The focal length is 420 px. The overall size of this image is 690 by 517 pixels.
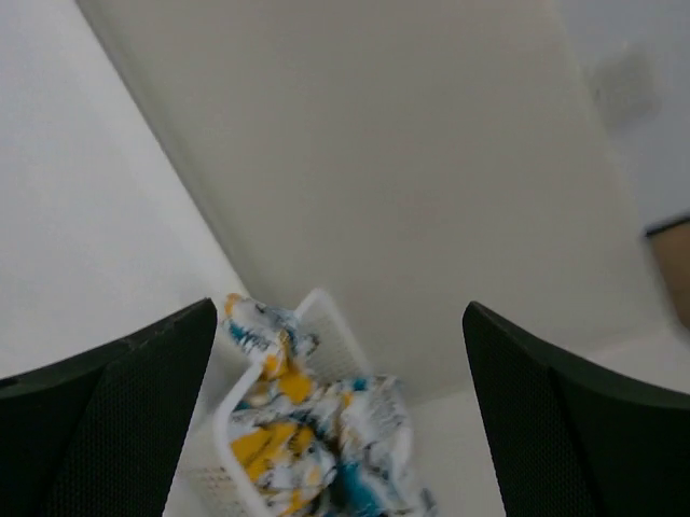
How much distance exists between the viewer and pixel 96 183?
0.49m

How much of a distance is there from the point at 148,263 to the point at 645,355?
63.0 centimetres

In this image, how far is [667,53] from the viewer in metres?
0.49

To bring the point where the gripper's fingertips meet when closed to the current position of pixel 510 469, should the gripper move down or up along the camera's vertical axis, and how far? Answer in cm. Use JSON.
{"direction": "down", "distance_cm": 3.4}

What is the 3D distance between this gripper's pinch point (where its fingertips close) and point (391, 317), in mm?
523

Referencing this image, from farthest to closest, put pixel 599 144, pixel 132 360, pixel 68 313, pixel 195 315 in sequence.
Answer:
pixel 599 144 > pixel 68 313 > pixel 195 315 > pixel 132 360

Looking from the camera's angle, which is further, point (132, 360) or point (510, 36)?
point (510, 36)

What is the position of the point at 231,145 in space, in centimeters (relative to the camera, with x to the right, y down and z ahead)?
(-17.6, -15.6, 62.8)

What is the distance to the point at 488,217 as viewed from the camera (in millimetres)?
568

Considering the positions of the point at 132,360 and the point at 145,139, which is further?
the point at 145,139

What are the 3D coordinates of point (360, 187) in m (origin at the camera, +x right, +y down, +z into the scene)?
(0.010, -0.091, 0.599)

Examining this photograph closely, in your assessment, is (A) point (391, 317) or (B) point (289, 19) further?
(A) point (391, 317)

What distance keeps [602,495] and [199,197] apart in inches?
25.78

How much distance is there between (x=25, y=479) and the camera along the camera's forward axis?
6.9 centimetres

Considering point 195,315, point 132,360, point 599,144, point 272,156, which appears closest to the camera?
point 132,360

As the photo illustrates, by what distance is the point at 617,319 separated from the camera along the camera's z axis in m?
0.57

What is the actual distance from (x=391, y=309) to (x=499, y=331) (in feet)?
1.79

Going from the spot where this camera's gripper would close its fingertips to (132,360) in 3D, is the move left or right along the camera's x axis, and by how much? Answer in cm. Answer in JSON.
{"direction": "left", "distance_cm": 4.4}

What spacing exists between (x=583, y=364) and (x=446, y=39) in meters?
0.49

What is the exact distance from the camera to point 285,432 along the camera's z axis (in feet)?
1.61

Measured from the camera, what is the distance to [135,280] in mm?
484

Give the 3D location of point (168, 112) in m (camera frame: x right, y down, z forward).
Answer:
(-0.269, -0.207, 0.634)

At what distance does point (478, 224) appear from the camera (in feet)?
1.89

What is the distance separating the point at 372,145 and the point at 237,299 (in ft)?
0.86

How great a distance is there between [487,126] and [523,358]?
18.89 inches

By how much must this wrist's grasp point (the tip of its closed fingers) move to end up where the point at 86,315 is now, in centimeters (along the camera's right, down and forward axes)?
(-25.0, 4.0, 26.9)

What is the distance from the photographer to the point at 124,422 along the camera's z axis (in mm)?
95
